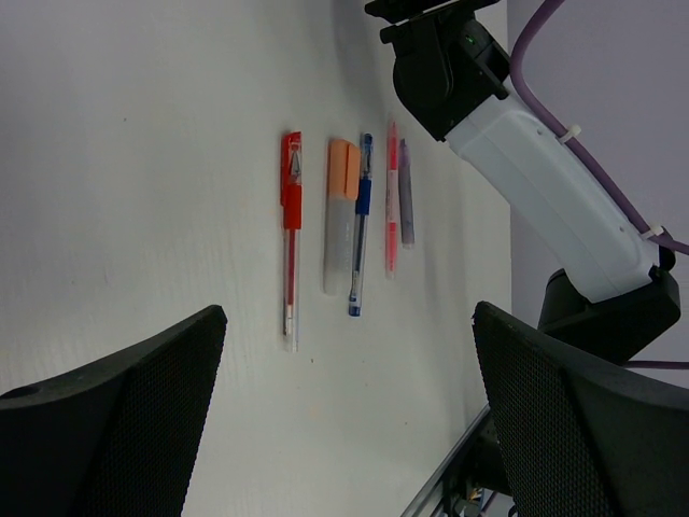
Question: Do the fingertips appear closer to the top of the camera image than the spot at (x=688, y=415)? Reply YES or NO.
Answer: YES

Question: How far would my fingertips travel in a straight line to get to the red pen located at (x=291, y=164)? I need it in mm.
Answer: 159 millimetres

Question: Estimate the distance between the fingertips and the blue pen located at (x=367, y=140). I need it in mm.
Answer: 238 millimetres

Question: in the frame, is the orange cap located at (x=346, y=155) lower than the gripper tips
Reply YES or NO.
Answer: NO

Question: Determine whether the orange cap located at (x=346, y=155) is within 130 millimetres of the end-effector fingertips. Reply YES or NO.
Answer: NO

